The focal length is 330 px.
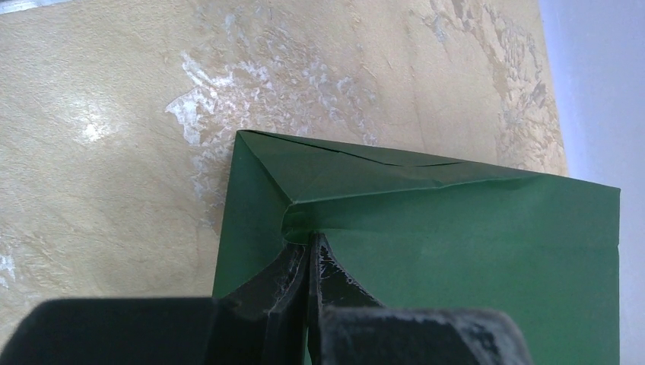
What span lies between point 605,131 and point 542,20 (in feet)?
0.413

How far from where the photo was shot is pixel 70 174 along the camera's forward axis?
13.7 cm

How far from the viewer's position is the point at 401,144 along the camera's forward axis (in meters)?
0.225

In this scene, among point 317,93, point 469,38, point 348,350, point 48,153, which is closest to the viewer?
point 348,350

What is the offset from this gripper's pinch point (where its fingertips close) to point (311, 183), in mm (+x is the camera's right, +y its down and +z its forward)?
(0, -25, 11)

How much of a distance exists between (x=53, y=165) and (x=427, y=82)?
8.68 inches

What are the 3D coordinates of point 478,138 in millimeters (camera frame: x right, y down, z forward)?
(122, -38, 265)

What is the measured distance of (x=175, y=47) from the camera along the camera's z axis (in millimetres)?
154

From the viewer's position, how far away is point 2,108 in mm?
126

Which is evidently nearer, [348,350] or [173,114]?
[348,350]

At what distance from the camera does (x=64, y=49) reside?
0.134m

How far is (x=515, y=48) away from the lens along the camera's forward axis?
28.2 centimetres

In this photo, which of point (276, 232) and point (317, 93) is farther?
point (317, 93)

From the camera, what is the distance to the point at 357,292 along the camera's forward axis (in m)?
0.080

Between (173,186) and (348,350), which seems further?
(173,186)

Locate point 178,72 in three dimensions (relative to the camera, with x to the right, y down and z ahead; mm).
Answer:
(-71, -54, 155)

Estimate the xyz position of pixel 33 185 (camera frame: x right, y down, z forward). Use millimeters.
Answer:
(-119, 0, 132)

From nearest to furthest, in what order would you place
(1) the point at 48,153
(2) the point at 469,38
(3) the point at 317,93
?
1. (1) the point at 48,153
2. (3) the point at 317,93
3. (2) the point at 469,38

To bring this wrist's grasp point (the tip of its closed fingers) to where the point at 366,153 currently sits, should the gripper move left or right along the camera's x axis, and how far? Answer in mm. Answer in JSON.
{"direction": "right", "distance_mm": 30}

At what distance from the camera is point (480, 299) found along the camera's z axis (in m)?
0.190

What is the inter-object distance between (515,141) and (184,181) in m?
0.273

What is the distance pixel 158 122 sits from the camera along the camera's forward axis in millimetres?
152

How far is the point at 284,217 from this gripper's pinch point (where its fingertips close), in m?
0.016

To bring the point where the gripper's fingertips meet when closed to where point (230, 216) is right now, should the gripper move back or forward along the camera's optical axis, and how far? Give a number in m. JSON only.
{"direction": "forward", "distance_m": 0.020}

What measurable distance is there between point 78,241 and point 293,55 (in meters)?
0.139

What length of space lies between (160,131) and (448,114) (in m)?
0.196

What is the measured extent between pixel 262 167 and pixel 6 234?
105 mm
